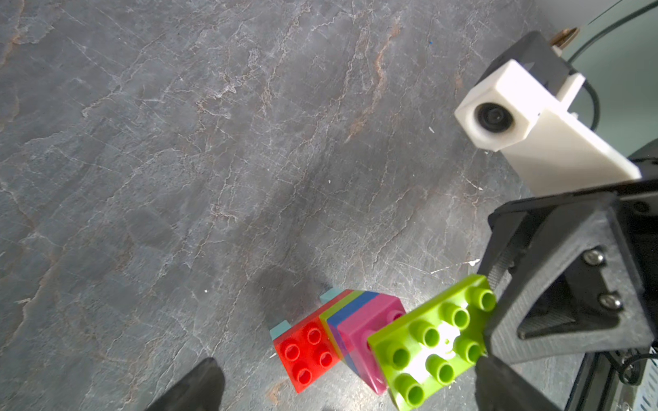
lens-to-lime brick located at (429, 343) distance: 0.113 m
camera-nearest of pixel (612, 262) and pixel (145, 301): pixel (612, 262)
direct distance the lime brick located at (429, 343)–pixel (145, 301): 0.201 m
